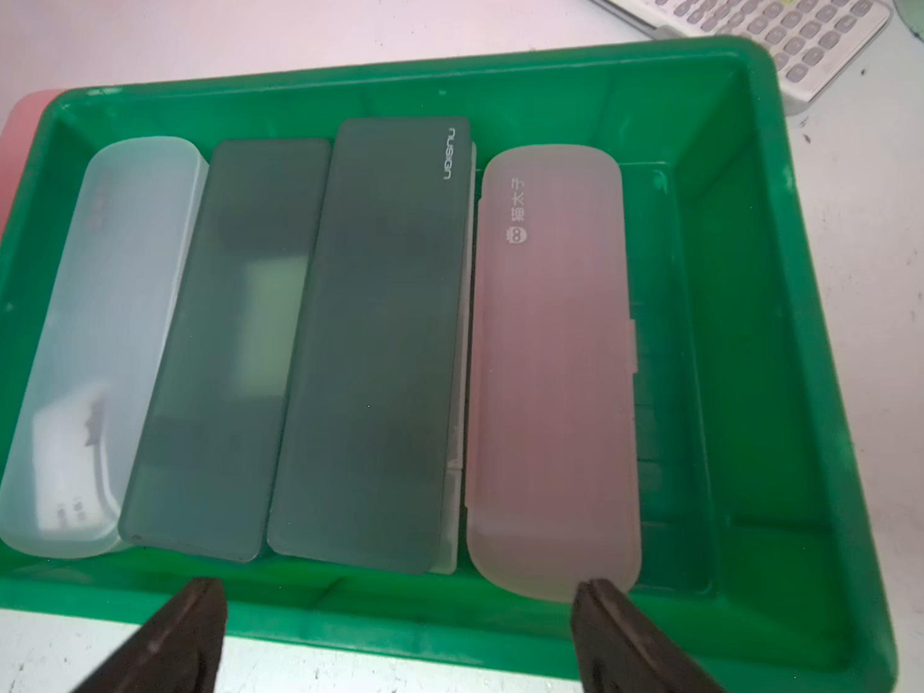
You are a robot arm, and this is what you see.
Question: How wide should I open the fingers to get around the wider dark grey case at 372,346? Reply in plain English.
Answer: Around 3.2 in across.

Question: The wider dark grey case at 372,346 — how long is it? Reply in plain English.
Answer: Somewhere around 8.2 in.

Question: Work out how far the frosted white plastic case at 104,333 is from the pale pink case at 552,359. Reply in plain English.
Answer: That's roughly 9.3 in.

